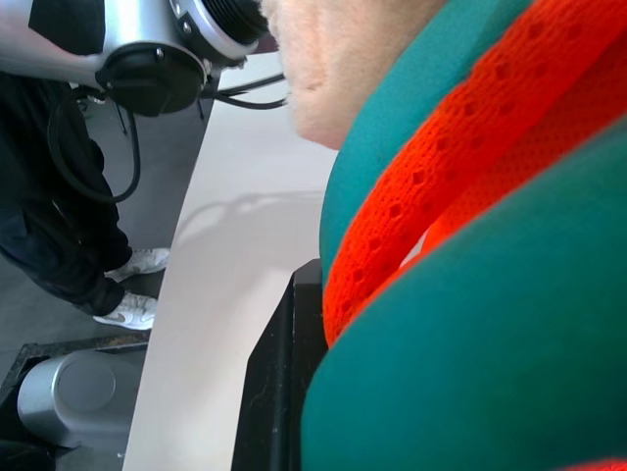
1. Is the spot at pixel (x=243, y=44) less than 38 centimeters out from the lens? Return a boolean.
true
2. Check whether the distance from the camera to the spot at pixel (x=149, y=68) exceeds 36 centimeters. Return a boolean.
false
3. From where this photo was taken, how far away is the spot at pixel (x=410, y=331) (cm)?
Roughly 5.4 centimeters.
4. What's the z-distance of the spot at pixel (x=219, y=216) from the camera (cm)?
Estimated at 38.4 centimeters.
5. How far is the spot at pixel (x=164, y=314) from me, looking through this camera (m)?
The depth is 0.322 meters.
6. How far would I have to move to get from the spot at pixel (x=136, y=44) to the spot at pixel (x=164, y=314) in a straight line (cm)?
Approximately 20.4 centimeters.
